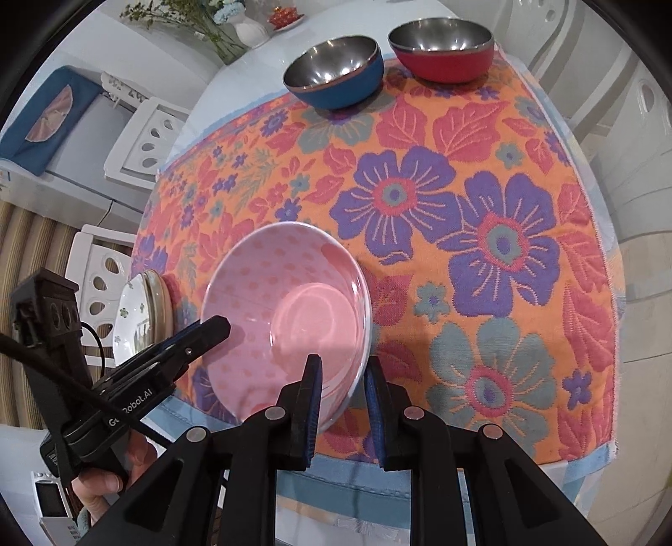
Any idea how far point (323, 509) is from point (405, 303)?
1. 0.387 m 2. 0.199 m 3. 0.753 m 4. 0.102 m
2.
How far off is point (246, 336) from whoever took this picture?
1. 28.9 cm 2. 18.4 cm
2.
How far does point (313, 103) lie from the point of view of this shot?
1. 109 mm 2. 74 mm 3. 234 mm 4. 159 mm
3.
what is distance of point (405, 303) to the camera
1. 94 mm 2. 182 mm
2.
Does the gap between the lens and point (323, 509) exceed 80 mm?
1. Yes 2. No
1.
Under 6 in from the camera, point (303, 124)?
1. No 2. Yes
1.
